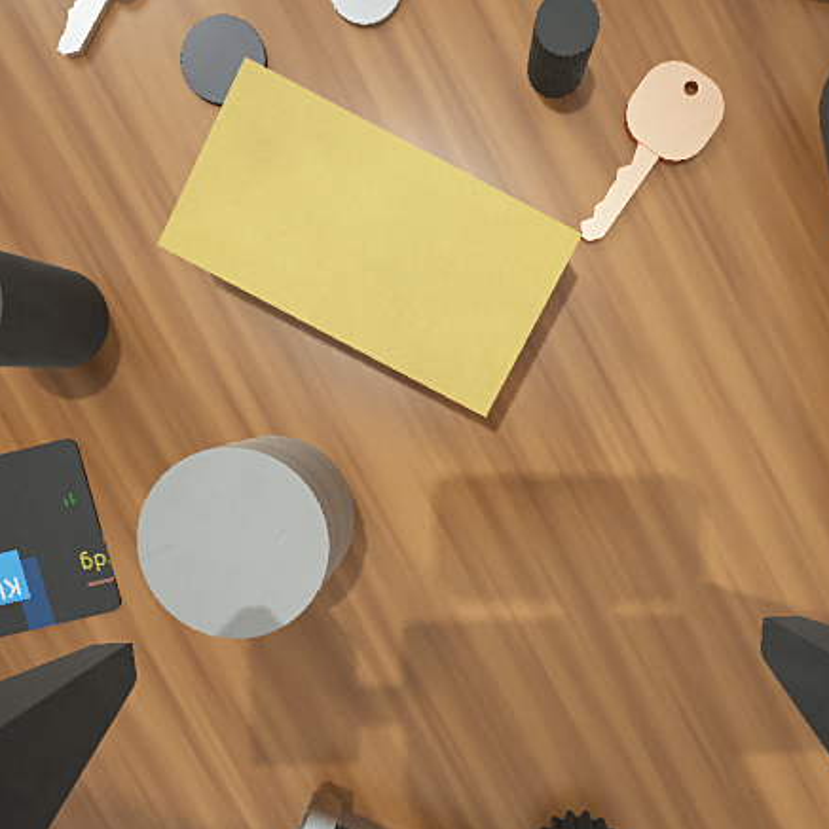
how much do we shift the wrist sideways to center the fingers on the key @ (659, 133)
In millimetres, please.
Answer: About 58 mm right, I think.
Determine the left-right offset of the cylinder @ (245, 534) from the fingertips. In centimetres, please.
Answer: Close to 4.9 cm left.
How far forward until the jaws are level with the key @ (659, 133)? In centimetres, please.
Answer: Around 8.1 cm to go.
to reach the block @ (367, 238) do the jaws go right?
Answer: No.
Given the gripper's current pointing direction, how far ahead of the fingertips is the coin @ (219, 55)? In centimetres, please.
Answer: Approximately 9.2 cm.
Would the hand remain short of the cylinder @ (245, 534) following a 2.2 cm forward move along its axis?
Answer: Yes.
